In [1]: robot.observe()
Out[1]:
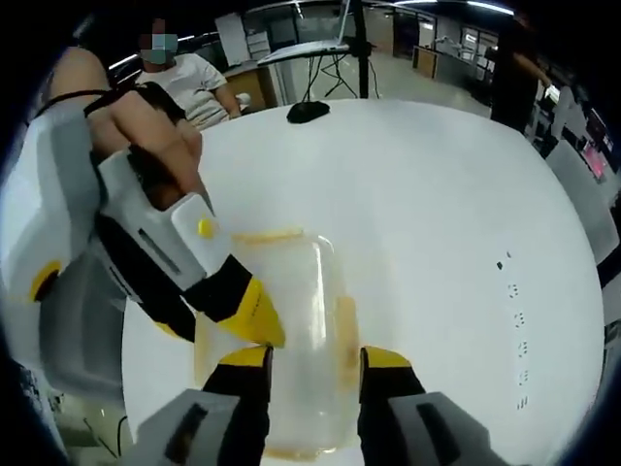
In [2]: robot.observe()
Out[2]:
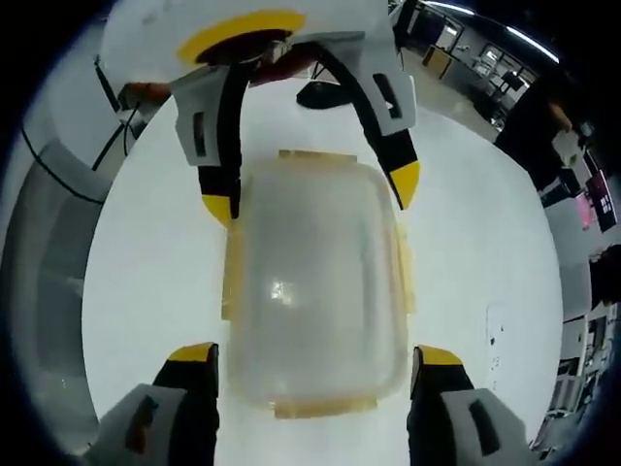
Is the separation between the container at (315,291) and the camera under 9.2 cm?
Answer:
No
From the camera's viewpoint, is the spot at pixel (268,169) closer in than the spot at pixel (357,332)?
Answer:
No
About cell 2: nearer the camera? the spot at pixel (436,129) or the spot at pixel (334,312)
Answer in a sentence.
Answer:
In the depth comparison of the spot at pixel (436,129) and the spot at pixel (334,312), the closer one is the spot at pixel (334,312).
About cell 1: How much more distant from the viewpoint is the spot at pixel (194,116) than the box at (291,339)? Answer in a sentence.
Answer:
Subtracting the depth of the box at (291,339) from that of the spot at pixel (194,116) gives 49.8 cm.
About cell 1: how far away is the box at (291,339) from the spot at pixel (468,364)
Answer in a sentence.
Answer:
The 3D distance between the spot at pixel (468,364) and the box at (291,339) comes to 20.0 cm.
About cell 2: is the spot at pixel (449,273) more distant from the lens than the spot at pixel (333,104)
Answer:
No
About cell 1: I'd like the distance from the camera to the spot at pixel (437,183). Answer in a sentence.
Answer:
The spot at pixel (437,183) sits 26.5 cm from the camera.
